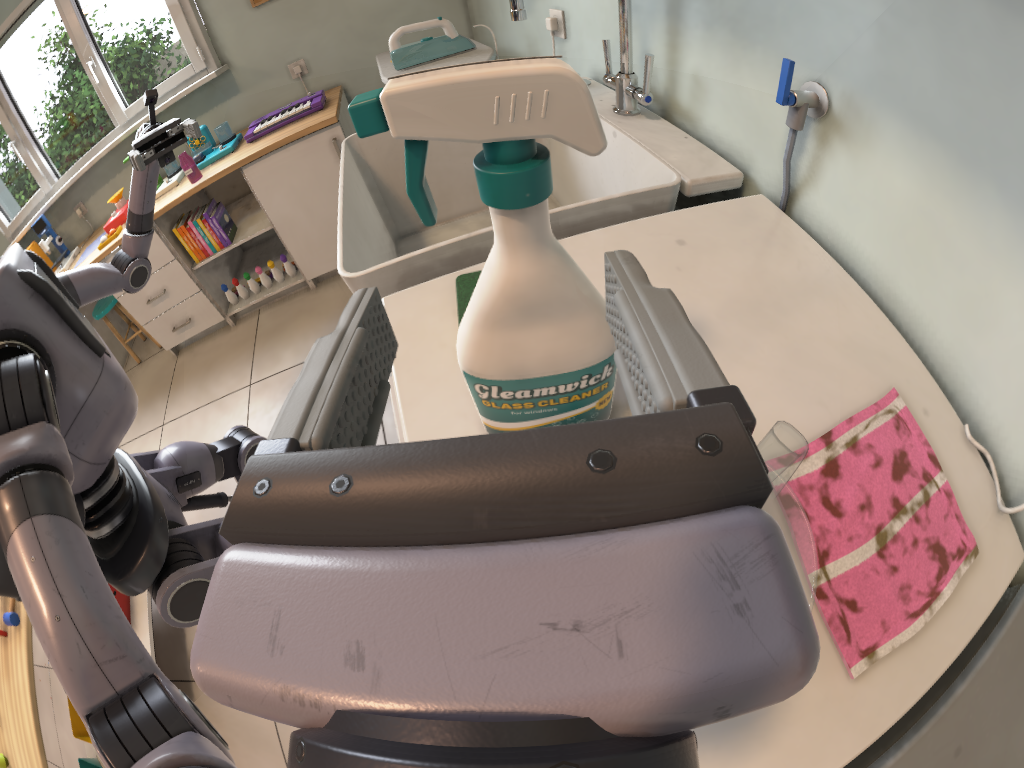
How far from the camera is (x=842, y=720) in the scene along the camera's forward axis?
0.545 ft

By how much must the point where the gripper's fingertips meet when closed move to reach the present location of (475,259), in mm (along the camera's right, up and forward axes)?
(-40, 127, 362)

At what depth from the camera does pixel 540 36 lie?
0.947 metres

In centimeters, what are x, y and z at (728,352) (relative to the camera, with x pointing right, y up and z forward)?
(20.3, 2.9, 35.5)

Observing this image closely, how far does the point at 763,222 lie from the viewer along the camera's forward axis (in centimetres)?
45.3

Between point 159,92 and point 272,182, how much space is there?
91.0 centimetres

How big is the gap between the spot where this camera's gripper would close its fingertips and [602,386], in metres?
0.143

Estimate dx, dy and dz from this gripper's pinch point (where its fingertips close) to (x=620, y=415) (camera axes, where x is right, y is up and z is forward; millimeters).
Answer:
(96, -57, 186)

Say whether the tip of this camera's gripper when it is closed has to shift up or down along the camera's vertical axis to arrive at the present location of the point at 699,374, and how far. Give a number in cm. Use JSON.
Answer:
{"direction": "down", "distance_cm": 2.9}

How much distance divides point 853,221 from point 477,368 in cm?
49.0

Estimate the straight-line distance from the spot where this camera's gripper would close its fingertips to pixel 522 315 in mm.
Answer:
66

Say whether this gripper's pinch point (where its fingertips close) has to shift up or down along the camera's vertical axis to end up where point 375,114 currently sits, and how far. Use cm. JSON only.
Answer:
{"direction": "up", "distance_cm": 7.1}

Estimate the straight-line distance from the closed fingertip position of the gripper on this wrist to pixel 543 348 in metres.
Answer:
0.087

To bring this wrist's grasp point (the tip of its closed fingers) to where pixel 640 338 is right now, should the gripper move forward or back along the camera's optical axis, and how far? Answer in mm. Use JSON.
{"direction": "back", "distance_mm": 50}

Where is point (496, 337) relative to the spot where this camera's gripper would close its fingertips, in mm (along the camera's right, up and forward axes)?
(-2, -5, 79)

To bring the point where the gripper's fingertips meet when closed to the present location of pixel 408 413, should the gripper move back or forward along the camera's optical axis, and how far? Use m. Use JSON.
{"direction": "forward", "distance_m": 0.215}

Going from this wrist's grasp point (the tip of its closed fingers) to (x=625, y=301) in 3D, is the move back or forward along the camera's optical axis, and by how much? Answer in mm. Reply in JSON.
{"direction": "back", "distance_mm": 37}

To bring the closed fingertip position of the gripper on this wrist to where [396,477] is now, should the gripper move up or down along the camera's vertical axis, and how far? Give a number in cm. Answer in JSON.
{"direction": "down", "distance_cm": 4.6}

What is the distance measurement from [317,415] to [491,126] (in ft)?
0.390

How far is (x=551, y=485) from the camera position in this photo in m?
0.060
